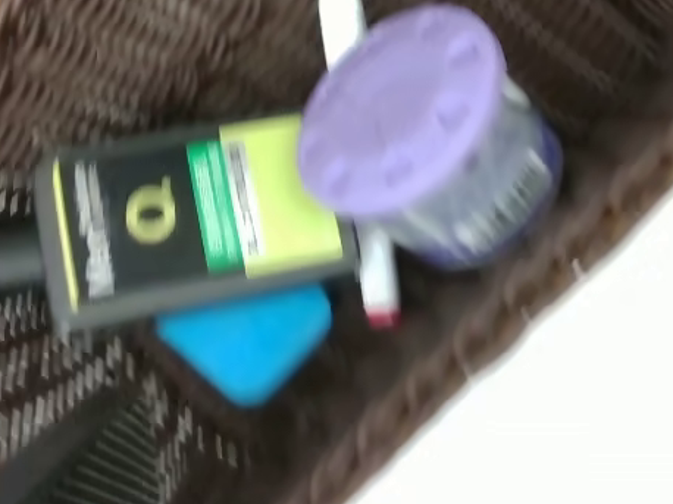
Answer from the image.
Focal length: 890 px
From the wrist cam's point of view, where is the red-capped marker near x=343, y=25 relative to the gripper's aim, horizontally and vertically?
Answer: Left by 2.5 centimeters / up by 0.7 centimeters.
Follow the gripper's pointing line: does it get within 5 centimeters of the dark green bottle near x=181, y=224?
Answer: No.
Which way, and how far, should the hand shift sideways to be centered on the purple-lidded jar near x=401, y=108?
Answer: Left by 0.4 centimeters.
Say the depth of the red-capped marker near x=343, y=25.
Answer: 31.6 centimeters.
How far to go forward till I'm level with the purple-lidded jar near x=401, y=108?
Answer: 13.7 centimeters.
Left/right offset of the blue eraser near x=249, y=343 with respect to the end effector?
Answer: Left by 5.7 centimeters.
